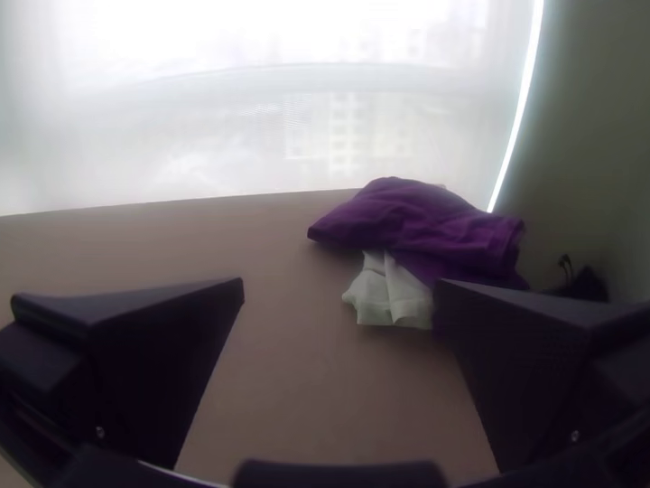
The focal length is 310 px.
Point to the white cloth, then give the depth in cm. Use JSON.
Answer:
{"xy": [390, 294], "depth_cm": 34.2}

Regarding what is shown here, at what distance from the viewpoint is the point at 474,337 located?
8.1 centimetres

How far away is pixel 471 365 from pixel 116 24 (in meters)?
0.782

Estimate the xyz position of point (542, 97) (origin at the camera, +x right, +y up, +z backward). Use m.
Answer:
(0.580, 0.375, -0.607)

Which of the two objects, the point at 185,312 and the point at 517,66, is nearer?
the point at 185,312

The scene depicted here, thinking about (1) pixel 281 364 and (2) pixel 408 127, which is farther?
(2) pixel 408 127

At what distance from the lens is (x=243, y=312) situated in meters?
0.369

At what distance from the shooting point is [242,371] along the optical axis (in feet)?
1.021

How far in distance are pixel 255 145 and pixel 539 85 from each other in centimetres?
72.9

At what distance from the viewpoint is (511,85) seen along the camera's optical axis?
57.7 cm

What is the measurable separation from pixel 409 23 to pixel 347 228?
0.453 metres

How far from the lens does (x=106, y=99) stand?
537 millimetres

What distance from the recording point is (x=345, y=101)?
0.613 metres

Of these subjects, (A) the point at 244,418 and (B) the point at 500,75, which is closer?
(A) the point at 244,418

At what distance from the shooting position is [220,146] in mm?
657

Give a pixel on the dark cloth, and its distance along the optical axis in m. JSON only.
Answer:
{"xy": [431, 226], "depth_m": 0.355}

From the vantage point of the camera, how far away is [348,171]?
722mm

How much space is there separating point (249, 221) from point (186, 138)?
31.3 cm

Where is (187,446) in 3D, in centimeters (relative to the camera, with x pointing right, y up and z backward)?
(-13.9, -20.8, -24.0)
